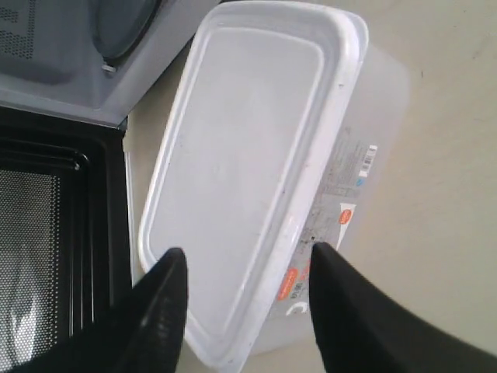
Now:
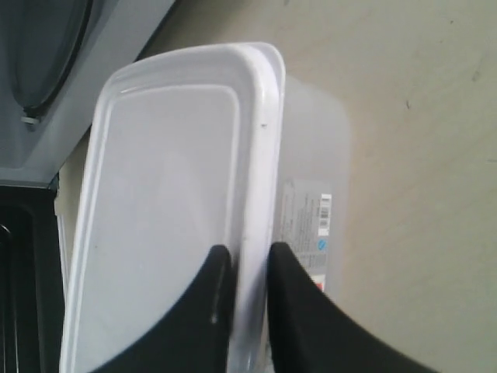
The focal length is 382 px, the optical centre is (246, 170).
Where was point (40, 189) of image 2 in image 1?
[111, 129]
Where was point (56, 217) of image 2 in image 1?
[124, 153]
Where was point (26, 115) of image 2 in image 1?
[106, 63]
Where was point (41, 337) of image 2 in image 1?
[109, 245]
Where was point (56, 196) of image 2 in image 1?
[124, 135]
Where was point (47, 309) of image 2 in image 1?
[115, 225]
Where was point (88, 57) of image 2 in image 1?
[165, 17]
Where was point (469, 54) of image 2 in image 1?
[474, 35]
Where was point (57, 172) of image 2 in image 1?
[126, 116]
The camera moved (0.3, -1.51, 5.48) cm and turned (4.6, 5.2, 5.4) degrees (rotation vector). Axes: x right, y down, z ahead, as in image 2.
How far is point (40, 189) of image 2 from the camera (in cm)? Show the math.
Match in image 1: (111, 129)
Lens distortion: small
Without the rotation = (111, 129) rotated by (-4.6, -5.2, -5.4) degrees = (69, 174)
Shift in x = 69 - 40 = 29 px
Pixels from centre = 69 - 246 = -177 px
Depth = (focal length × move right - pixels from centre × move ahead) / shift = (382 × 0.3 - (-177) × 5.48) / 29 = (114.6 - (-969.96)) / 29 = 1084.56 / 29 = 37.4 cm
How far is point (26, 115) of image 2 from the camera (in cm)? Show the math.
Match in image 1: (106, 63)
Lens distortion: small
Without the rotation = (106, 63) rotated by (-4.6, -5.2, -5.4) degrees = (60, 107)
Shift in x = 60 - 26 = 34 px
Pixels from centre = 60 - 246 = -186 px
Depth = (focal length × move right - pixels from centre × move ahead) / shift = (382 × 0.3 - (-186) × 5.48) / 34 = (114.6 - (-1019.28)) / 34 = 1133.88 / 34 = 33.3 cm
